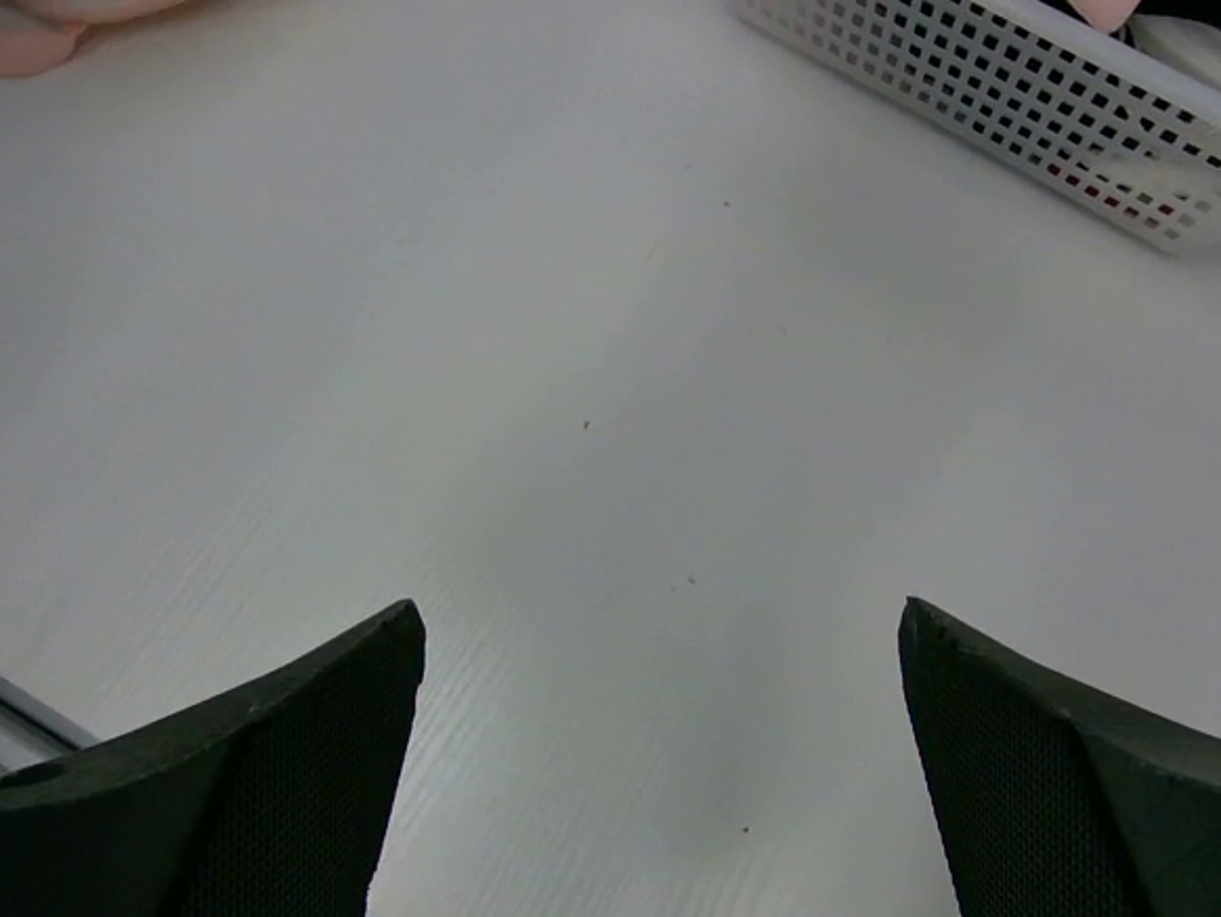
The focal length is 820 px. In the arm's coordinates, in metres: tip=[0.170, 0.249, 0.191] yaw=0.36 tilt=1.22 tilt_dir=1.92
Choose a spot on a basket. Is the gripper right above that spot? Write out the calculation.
Basket: at (987, 95)
Where the gripper would land: (646, 722)
Offset right in the image ≈ 0.155 m
Offset up in the image ≈ 0.276 m
Image right, in the arm's axes = (cos(yaw), sin(yaw)) = (cos(0.36), sin(0.36)) = (0.936, 0.352)
Image up, in the arm's axes = (-sin(yaw), cos(yaw)) = (-0.352, 0.936)
Move = offset right * image right + offset up * image up = 0.155 * (0.936, 0.352) + 0.276 * (-0.352, 0.936) = (0.048, 0.313) m
Target = tip + move = (0.170, 0.249) + (0.048, 0.313) = (0.218, 0.562) m
Distance to move = sqrt(0.048^2 + 0.313^2) = 0.317 m
Lined up (within 0.02 m)? 0.317 >= 0.02, so no
